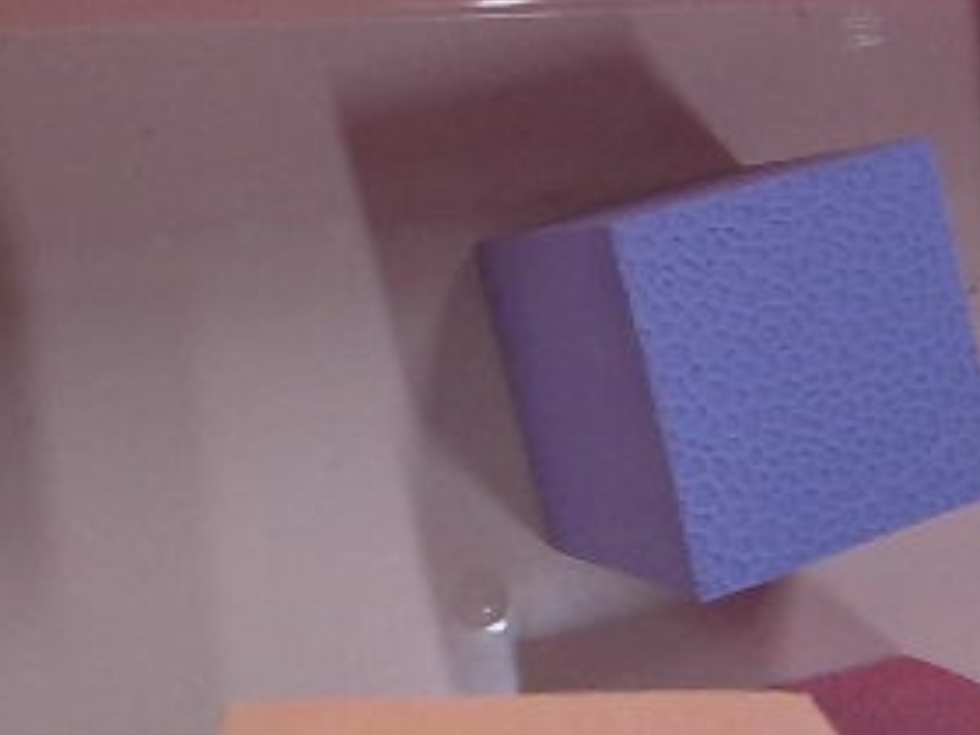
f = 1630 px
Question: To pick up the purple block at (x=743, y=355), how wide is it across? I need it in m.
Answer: About 0.081 m, judging by the image.

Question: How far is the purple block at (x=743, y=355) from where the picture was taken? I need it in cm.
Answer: The depth is 25.8 cm.

